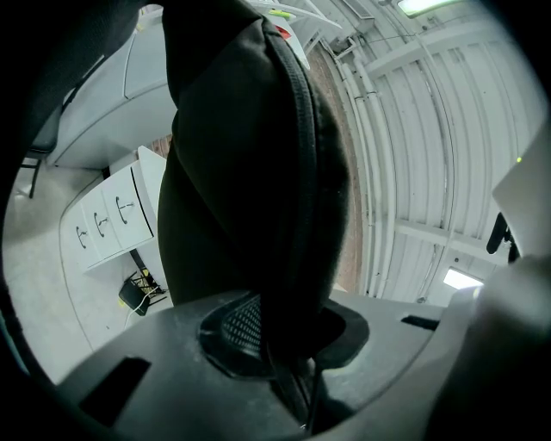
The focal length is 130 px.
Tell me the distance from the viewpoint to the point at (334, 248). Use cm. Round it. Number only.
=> 7
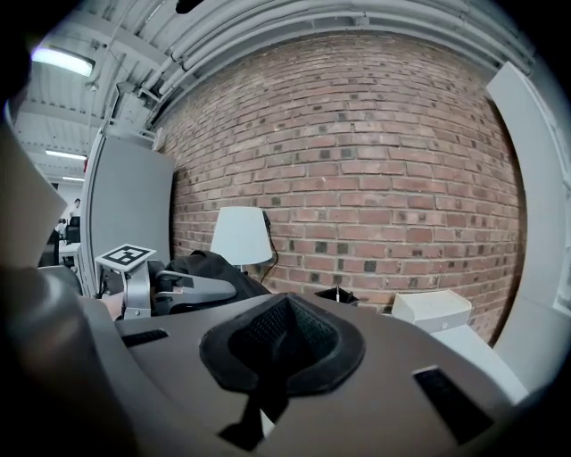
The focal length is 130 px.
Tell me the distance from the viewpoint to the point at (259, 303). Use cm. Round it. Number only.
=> 9
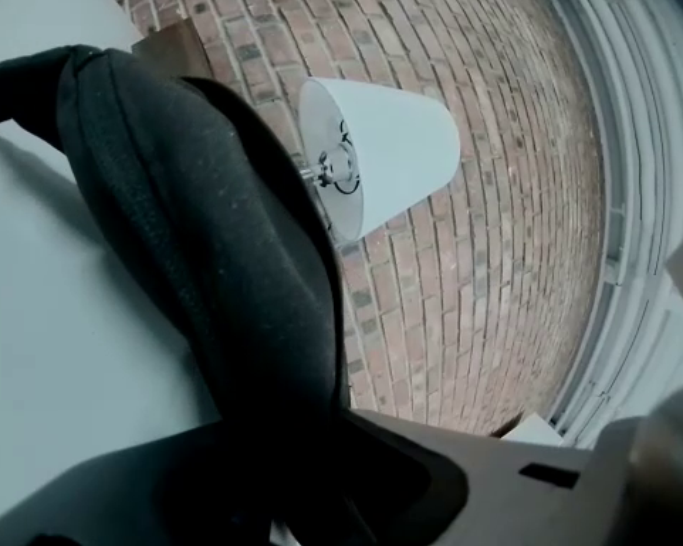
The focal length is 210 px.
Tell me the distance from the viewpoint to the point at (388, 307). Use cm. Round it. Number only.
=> 50
